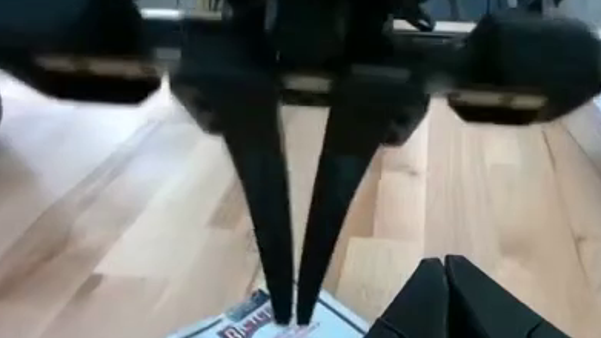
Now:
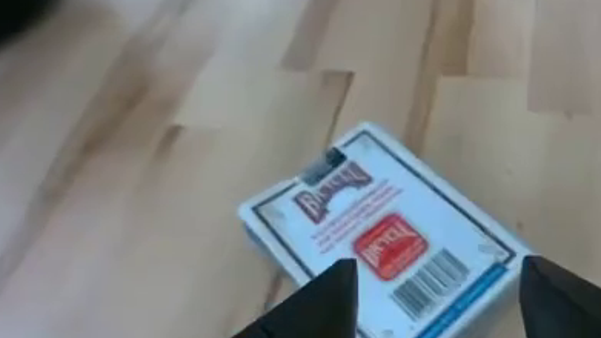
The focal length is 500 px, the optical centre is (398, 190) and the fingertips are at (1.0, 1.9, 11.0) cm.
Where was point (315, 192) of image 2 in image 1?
[240, 327]
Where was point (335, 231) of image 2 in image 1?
out of view
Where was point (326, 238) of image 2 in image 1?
out of view
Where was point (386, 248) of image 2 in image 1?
out of view
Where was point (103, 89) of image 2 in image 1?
[21, 241]
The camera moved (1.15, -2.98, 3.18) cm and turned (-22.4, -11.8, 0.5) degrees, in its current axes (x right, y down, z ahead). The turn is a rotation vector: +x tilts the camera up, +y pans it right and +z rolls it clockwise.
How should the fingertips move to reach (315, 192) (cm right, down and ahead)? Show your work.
In image 1: (240, 327)
Lens distortion: small
Corrected for the turn = (240, 327) rotated by (22.4, 11.8, -0.5) degrees = (352, 127)
Disparity in y = 127 - 192 = -65 px
Pixels from centre = 127 - 190 = -63 px
Depth = (focal length * move down - pixels from centre * move ahead) / disparity = (500 * (-2.98) - (-63) * 3.18) / (-65) = (-1490 - (-200.34)) / (-65) = -1289.66 / (-65) = 19.8 cm
Right of the camera = (x - centre x) * depth / focal length = (315 - 398) * 19.8 / 500 = -3.3 cm
Down from the camera = (y - centre y) * depth / focal length = (192 - 190) * 19.8 / 500 = 0.1 cm
Offset = (right, down, depth) - fingertips = (-3.3, 0.1, 19.8) - (1.0, 1.9, 11.0) = (-4.3, -1.8, 8.8) cm
Is that point where the fingertips would close? no
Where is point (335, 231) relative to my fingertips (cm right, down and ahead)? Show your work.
In image 1: out of view, so can't triangulate
Depth by eye ≈ 18.3 cm
Right of the camera = (x - centre x) * depth / focal length = (335 - 398) * 18.3 / 500 = -2.3 cm
Down from the camera = (y - centre y) * depth / focal length = (231 - 190) * 18.3 / 500 = 1.5 cm
Offset = (right, down, depth) - fingertips = (-2.3, 1.5, 18.3) - (1.0, 1.9, 11.0) = (-3.3, -0.4, 7.3) cm
Is that point where the fingertips would close? no
